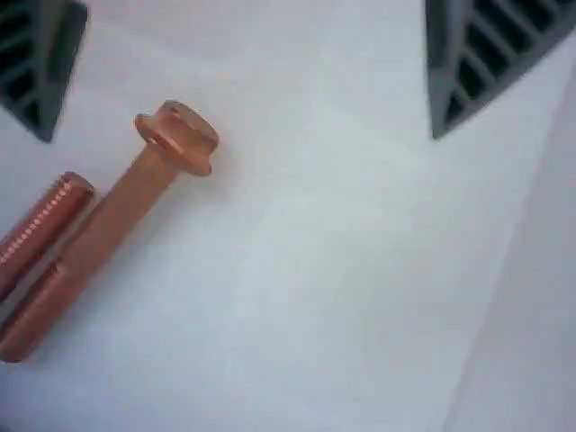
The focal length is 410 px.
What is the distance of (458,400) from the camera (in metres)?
0.196

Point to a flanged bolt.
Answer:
(136,203)

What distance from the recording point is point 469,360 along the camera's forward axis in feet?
0.650
